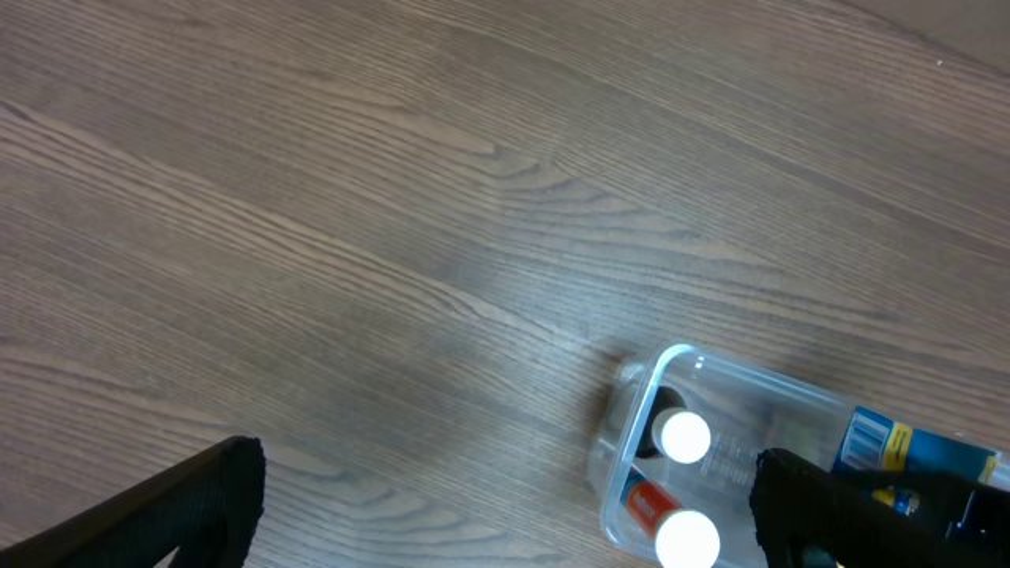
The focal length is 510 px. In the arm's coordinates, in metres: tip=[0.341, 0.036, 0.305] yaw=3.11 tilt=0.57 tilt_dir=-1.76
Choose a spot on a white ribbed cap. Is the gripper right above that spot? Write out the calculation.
White ribbed cap: at (688, 534)
Where the gripper would land: (465, 369)
Error right in the image ≈ 0.116 m
Error up in the image ≈ -0.079 m
Image right, in the arm's axes = (cos(yaw), sin(yaw)) = (cos(3.11), sin(3.11)) = (-1.000, 0.032)
Image up, in the arm's axes = (-sin(yaw), cos(yaw)) = (-0.032, -1.000)
Move = error right × image right + error up × image up = 0.116 × (-1.000, 0.032) + (-0.079) × (-0.032, -1.000) = (-0.113, 0.083) m
Target = tip + move = (0.341, 0.036) + (-0.113, 0.083) = (0.228, 0.119) m
Distance to move = √((-0.113)² + 0.083²) = 0.140 m
Lined up (within 0.02 m)? 0.140 ≥ 0.02, so no
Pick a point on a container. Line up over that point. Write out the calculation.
Container: at (766, 411)
Where the gripper would land: (465, 369)
Error right in the image ≈ 0.248 m
Error up in the image ≈ -0.035 m
Image right, in the arm's axes = (cos(yaw), sin(yaw)) = (cos(3.11), sin(3.11)) = (-1.000, 0.032)
Image up, in the arm's axes = (-sin(yaw), cos(yaw)) = (-0.032, -1.000)
Move = error right × image right + error up × image up = 0.248 × (-1.000, 0.032) + (-0.035) × (-0.032, -1.000) = (-0.247, 0.043) m
Target = tip + move = (0.341, 0.036) + (-0.247, 0.043) = (0.094, 0.079) m
Distance to move = √((-0.247)² + 0.043²) = 0.251 m
Lined up before moving (within 0.02 m)? 0.251 ≥ 0.02, so no
